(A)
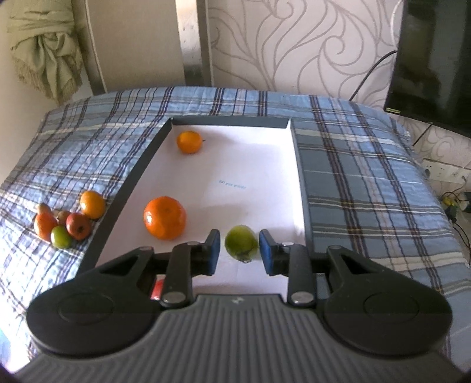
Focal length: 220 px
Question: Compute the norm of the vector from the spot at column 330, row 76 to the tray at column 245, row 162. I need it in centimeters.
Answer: Approx. 40.3 centimeters

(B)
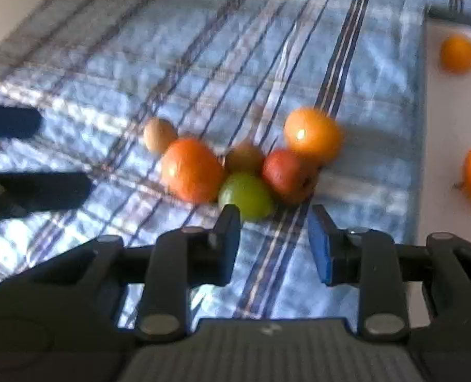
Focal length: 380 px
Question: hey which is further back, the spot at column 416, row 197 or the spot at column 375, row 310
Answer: The spot at column 416, row 197

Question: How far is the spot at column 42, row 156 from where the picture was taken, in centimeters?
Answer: Approx. 26.4 centimeters

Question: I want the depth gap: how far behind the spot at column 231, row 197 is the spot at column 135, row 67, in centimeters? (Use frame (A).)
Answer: Approx. 26.1 centimeters

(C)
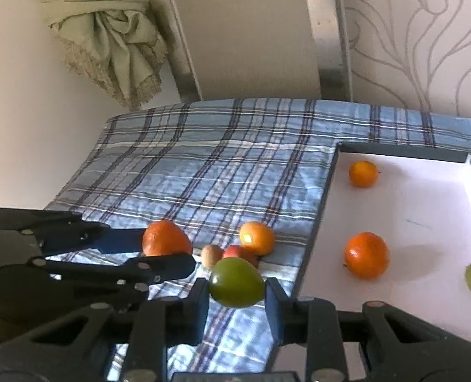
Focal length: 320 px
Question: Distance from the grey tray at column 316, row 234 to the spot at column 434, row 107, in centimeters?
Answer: Approx. 49.6 centimeters

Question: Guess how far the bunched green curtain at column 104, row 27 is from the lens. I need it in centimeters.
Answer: Approx. 57.8 centimeters

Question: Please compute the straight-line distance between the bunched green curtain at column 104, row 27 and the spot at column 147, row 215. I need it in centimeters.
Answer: Approx. 44.5 centimeters

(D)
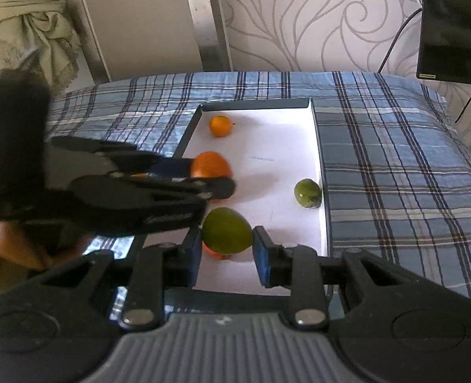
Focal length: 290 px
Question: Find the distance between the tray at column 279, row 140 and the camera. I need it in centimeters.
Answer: Approx. 40.8 centimeters

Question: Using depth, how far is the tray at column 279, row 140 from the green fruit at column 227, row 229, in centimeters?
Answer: Approx. 28.6 centimeters

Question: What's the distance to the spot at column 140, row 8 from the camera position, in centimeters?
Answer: Approx. 57.0 centimeters

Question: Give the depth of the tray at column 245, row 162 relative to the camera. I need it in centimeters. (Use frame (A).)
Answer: Approx. 27.9 centimeters

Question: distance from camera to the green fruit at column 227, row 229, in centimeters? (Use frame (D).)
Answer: Approx. 14.5 centimeters

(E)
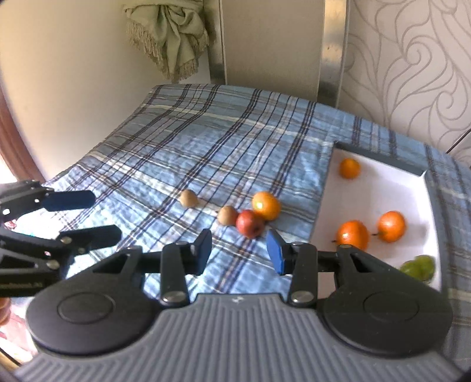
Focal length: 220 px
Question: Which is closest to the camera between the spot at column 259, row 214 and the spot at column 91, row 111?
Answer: The spot at column 259, row 214

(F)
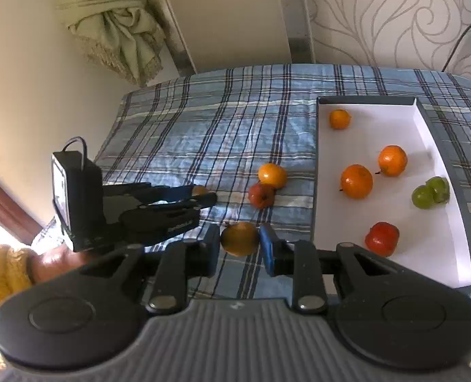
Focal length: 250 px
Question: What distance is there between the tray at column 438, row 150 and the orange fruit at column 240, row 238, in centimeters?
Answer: Approx. 29.8 centimeters

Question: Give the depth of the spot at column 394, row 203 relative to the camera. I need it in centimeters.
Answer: Approx. 25.9 centimeters

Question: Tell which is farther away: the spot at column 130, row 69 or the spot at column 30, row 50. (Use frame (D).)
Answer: The spot at column 130, row 69

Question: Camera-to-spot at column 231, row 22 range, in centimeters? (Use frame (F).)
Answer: Approx. 53.2 centimeters

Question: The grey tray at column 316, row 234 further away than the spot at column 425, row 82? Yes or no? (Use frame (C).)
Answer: No

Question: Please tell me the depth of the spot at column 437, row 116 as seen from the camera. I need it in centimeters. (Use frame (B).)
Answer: Approx. 24.1 centimeters

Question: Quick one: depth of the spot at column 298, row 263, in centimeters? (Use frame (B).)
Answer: Approx. 19.3 centimeters

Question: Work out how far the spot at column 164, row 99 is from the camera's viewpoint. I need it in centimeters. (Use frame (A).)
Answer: Approx. 41.1 centimeters

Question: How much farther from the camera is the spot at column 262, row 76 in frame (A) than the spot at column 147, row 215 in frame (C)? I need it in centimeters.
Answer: 11.9 centimeters

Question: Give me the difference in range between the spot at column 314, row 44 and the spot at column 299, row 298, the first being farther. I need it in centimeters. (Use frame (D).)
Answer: Approx. 55.0 centimeters

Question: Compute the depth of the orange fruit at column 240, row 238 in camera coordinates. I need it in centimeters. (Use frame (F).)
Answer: Approx. 13.9 centimeters

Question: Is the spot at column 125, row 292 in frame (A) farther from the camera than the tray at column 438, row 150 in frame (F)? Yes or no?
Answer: No

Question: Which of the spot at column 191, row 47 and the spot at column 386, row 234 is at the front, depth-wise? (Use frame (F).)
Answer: The spot at column 386, row 234

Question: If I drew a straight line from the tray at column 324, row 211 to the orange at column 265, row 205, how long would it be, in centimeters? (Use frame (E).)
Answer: Approx. 8.1 centimeters

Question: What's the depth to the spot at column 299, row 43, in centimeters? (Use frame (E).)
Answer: Approx. 46.1 centimeters

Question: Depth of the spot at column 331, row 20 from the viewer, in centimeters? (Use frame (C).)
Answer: Approx. 50.1 centimeters

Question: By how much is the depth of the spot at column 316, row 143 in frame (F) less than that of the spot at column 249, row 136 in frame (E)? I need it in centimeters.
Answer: 10.0 centimeters

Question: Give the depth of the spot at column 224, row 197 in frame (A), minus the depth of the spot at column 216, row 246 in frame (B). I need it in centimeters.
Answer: 13.9 centimeters

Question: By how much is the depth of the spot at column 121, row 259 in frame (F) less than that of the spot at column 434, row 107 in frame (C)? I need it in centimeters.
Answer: 48.3 centimeters

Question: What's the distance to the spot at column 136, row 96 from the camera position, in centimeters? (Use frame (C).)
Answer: Approx. 68.8 centimeters

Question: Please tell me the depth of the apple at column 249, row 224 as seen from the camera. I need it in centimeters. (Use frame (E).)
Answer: Approx. 23.7 centimeters

